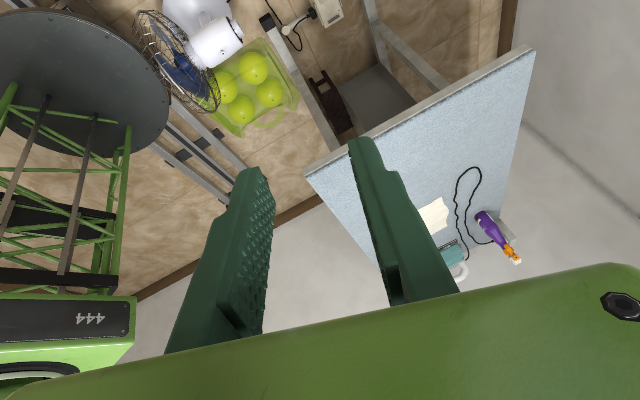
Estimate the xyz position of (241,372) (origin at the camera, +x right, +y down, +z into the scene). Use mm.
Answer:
(-12, 26, 46)

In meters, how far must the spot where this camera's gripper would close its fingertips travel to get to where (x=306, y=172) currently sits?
0.581

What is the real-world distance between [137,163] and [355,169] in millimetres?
1657

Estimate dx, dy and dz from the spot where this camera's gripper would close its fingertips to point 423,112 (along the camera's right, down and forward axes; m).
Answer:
(0.238, -0.178, 0.529)

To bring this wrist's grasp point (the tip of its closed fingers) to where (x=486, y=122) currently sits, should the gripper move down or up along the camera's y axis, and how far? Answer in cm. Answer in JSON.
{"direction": "up", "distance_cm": 18.0}

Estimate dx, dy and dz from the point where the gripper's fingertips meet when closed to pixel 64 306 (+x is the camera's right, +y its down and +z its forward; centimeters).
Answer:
(-36.2, 17.2, 28.7)

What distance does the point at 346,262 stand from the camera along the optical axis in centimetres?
179.2

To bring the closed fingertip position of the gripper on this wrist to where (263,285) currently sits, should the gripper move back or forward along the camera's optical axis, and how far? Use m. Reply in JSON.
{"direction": "back", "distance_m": 0.044}

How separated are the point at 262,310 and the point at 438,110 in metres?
0.692

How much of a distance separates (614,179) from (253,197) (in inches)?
73.15

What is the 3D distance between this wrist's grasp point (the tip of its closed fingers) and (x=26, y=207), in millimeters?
864

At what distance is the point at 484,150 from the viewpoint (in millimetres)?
863

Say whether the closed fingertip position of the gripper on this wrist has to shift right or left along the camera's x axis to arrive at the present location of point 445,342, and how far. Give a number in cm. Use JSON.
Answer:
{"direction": "right", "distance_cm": 2.3}

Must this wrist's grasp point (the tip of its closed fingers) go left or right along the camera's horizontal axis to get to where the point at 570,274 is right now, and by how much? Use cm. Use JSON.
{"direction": "right", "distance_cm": 4.2}

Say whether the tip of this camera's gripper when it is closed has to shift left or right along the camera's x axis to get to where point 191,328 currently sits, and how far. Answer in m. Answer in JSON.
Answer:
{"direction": "left", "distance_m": 0.025}

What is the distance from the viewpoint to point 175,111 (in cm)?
129.9

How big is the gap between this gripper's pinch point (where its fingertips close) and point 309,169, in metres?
0.582

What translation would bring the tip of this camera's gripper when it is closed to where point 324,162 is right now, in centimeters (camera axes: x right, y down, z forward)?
(1.6, -7.1, 57.2)

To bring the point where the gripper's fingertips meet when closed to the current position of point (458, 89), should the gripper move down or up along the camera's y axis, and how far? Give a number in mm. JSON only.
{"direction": "up", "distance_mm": 227}

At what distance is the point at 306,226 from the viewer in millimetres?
2026
